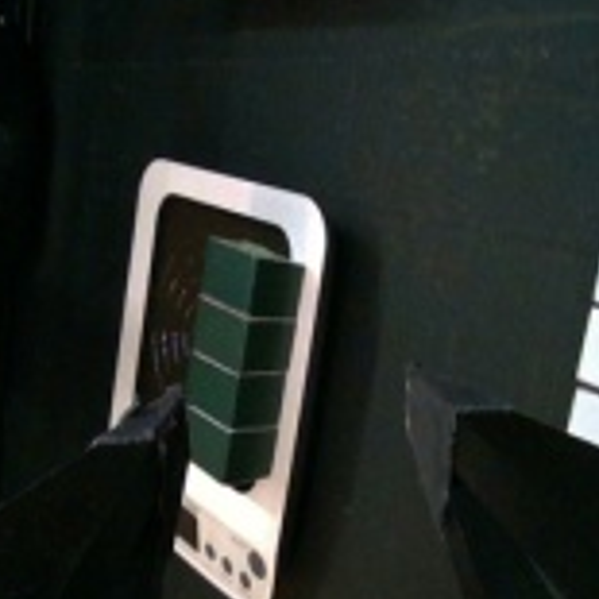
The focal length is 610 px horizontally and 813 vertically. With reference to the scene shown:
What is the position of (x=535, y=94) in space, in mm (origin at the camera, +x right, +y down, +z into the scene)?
(103, -67, 273)

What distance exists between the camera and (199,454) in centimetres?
30.7

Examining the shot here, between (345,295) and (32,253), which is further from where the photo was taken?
(32,253)

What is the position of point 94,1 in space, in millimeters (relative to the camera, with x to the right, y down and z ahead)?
(-170, -184, 500)

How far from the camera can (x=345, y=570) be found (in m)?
0.327

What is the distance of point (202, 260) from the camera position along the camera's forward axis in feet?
1.184

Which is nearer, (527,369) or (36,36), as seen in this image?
(527,369)

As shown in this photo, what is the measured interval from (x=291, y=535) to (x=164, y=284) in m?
0.141

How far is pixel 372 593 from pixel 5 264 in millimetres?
405

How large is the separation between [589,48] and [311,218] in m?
0.134

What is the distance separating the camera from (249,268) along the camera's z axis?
0.288 metres

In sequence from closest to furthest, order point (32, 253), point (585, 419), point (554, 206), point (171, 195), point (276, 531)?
1. point (585, 419)
2. point (554, 206)
3. point (276, 531)
4. point (171, 195)
5. point (32, 253)

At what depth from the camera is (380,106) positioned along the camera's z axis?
32.5cm

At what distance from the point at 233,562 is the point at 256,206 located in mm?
153

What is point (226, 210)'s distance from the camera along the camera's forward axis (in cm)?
35.1

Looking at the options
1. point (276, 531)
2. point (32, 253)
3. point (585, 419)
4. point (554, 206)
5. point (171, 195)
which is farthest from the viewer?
point (32, 253)

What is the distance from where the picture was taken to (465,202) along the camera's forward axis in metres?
0.292

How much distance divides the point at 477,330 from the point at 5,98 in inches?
17.07

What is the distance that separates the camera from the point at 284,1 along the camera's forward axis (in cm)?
37.0

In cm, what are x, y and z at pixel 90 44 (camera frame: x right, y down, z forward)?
(-17.4, -15.9, 50.2)

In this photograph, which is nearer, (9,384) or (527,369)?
(527,369)

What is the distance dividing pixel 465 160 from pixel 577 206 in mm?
54

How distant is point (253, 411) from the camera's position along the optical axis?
302 millimetres
